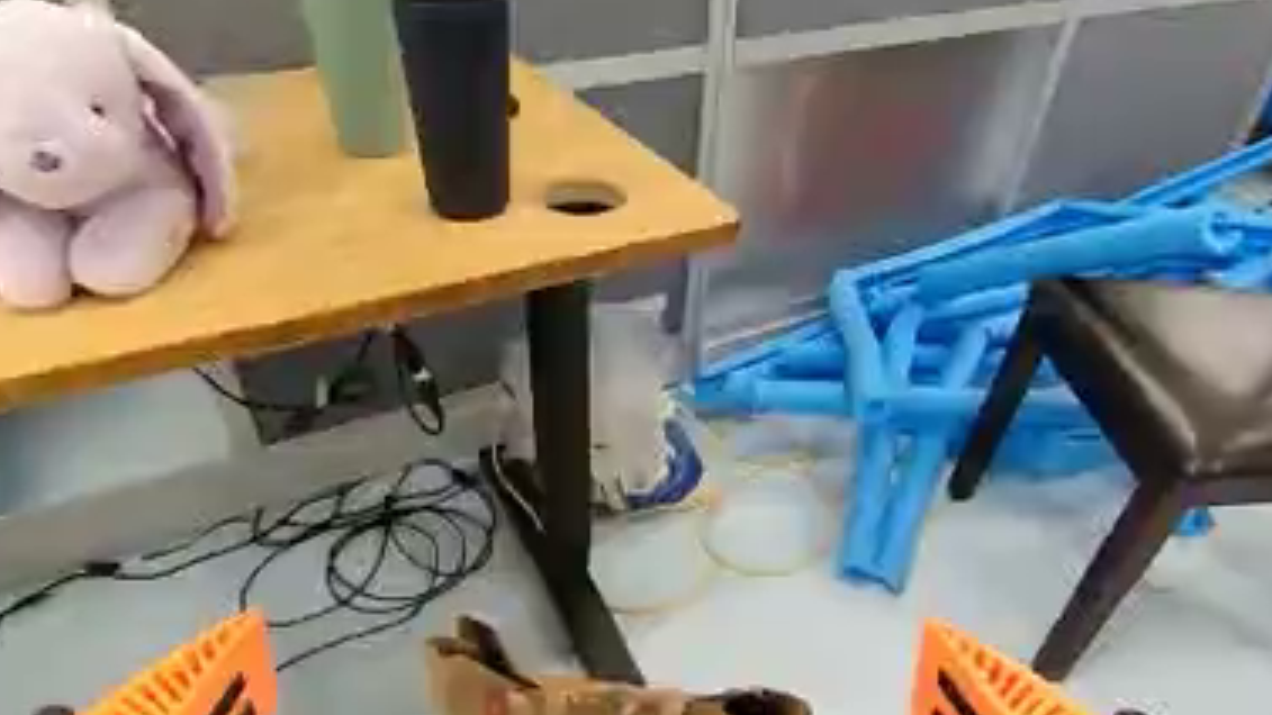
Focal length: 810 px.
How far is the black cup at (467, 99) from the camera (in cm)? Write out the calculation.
Physical span ≈ 7.4 cm
Opposite edges: (409, 99), (507, 99)
Span in pixels = 507 - 409 = 98 px
Distance from the camera = focal length * physical span / span in pixels = 810 * 7.4 / 98 = 61.2 cm
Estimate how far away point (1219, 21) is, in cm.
183.3
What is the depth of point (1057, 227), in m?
1.816
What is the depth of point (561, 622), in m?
1.242
